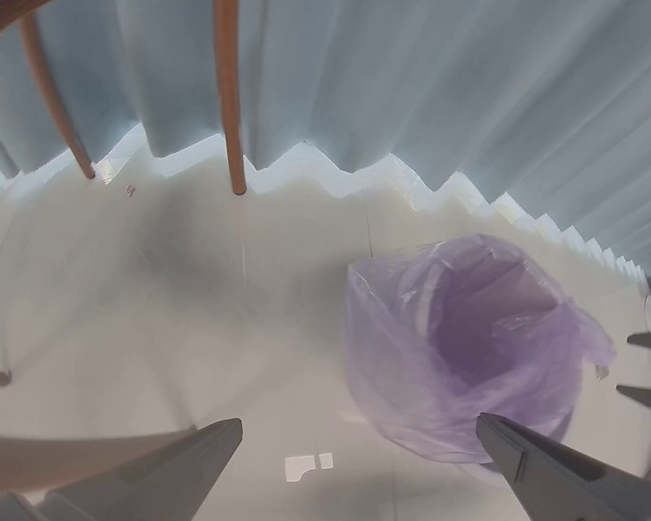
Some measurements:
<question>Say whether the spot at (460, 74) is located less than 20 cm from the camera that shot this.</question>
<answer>no</answer>
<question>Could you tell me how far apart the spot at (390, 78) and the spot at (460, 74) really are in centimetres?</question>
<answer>14 cm</answer>
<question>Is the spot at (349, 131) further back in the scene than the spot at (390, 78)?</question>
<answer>yes</answer>
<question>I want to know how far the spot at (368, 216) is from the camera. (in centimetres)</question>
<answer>52 cm</answer>
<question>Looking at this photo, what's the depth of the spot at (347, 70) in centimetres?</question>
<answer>37 cm</answer>
